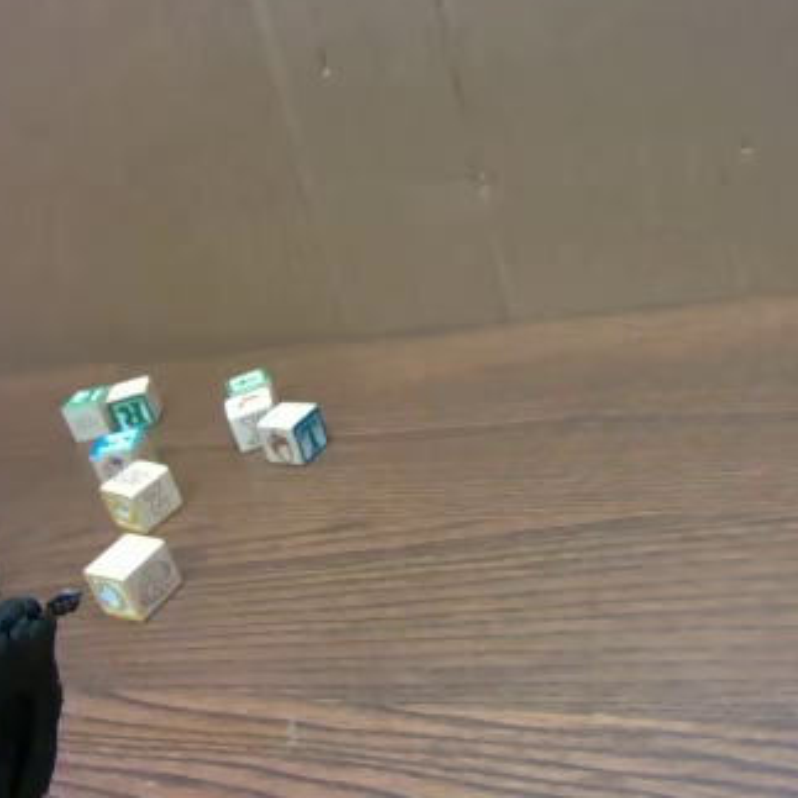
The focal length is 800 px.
Fingers open to 2 centimeters. Is the owl cube at <134, 576> too wide for them?
yes

Left or right: in which direction does the owl cube at <134, 576> need to move to be horizontally centred, with the camera kept still?
right

